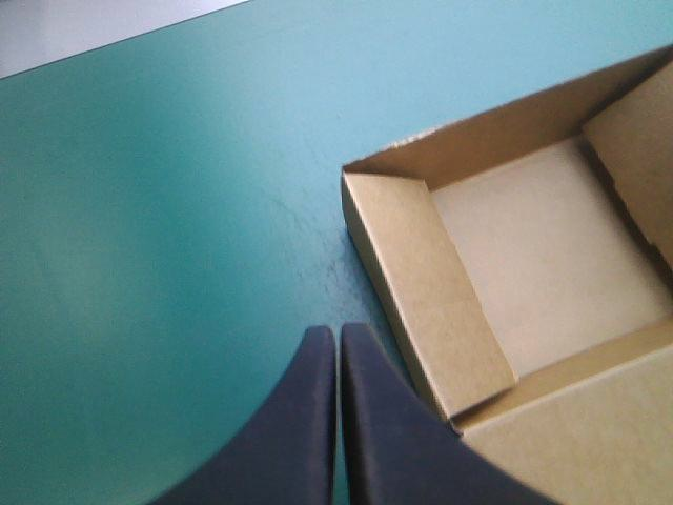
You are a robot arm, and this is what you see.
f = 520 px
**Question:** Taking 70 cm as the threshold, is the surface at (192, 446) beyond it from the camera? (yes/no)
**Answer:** No

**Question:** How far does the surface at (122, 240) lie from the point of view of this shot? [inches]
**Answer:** 17.5 in

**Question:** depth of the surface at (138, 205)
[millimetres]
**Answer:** 454 mm

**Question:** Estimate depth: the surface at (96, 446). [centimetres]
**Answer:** 39.2 cm

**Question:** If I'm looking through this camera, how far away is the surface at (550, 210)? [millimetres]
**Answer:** 420 mm

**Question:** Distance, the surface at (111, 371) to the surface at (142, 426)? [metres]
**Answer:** 0.049 m

